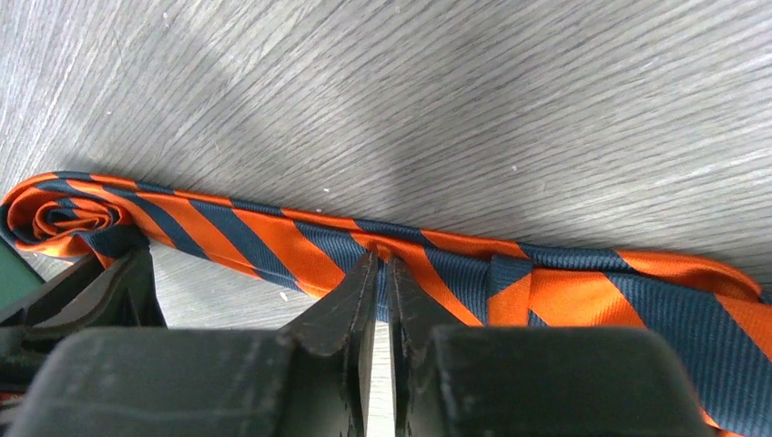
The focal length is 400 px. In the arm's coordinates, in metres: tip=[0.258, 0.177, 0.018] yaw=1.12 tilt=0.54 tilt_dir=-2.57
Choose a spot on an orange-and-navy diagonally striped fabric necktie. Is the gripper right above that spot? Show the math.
Orange-and-navy diagonally striped fabric necktie: pixel (505, 282)
Spot straight below the gripper: (380, 264)
Gap right in the picture ~ 0.047 m
Gap up in the picture ~ 0.016 m, after correcting for the viewing angle (in raw pixels, the point is below the landing spot)
Picture right, in the arm's axes = (cos(yaw), sin(yaw)) = (cos(1.12), sin(1.12)) = (0.436, 0.900)
Picture up, in the arm's axes = (-sin(yaw), cos(yaw)) = (-0.900, 0.436)
Move = gap right * picture right + gap up * picture up = 0.047 * (0.436, 0.900) + 0.016 * (-0.900, 0.436) = (0.006, 0.049) m
New position = tip + move = (0.258, 0.177) + (0.006, 0.049) = (0.264, 0.226) m
Distance to move = sqrt(0.006**2 + 0.049**2) = 0.049 m
Lined up (within 0.02 m)? 0.049 >= 0.02, so no
